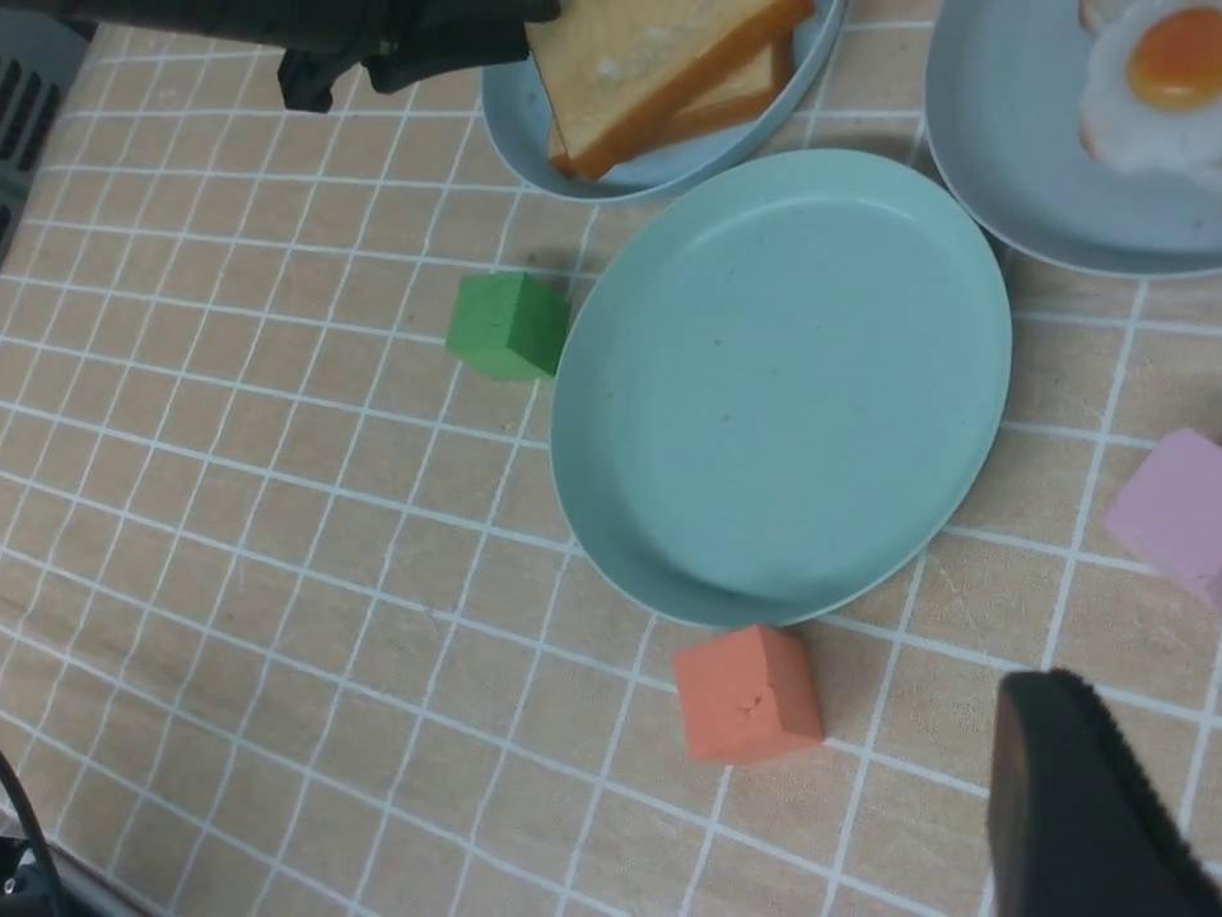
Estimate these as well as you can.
Q1. Which way across the photo must the green cube at (512, 313) be dragged so that it reaches the orange-red block at (750, 711)? Answer right or left.
A1. right

Q2. Is the orange-red block at (750, 711) too wide for a parallel gripper with a 8.5 cm stroke? Reply YES or NO.
A2. NO

Q3. Given a maximum jaw aperture of 2 cm, is the green cube at (512, 313) too wide to be grasped between the jaws? Reply YES or NO.
A3. YES

Q4. I need the orange-red block at (750, 711) at the pink cube at (1197, 517). Do I move it left or right in the picture?
A4. right

